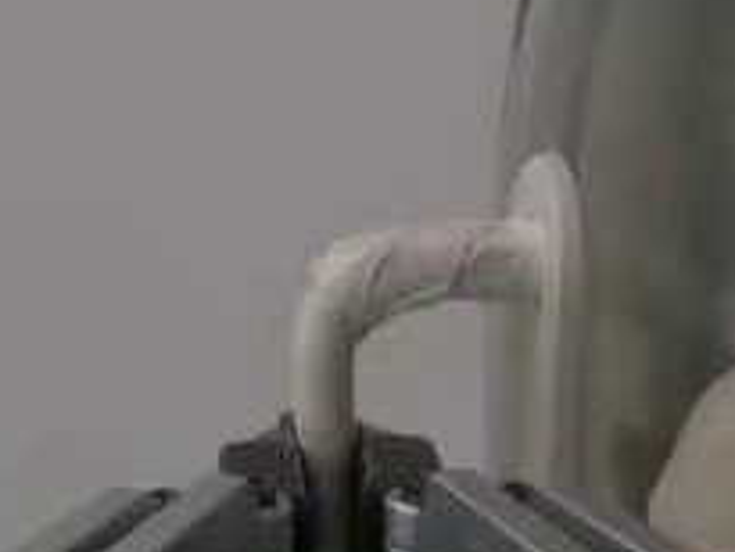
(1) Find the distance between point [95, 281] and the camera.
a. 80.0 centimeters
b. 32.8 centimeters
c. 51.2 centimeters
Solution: c. 51.2 centimeters
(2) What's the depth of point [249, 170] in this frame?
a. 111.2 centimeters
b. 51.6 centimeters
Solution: b. 51.6 centimeters
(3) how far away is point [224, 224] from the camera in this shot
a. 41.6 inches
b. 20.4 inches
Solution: b. 20.4 inches
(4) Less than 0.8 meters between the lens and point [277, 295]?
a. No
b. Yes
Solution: b. Yes
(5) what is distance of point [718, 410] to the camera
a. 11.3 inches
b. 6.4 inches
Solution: a. 11.3 inches
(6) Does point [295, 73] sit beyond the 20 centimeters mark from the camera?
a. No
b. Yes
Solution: b. Yes
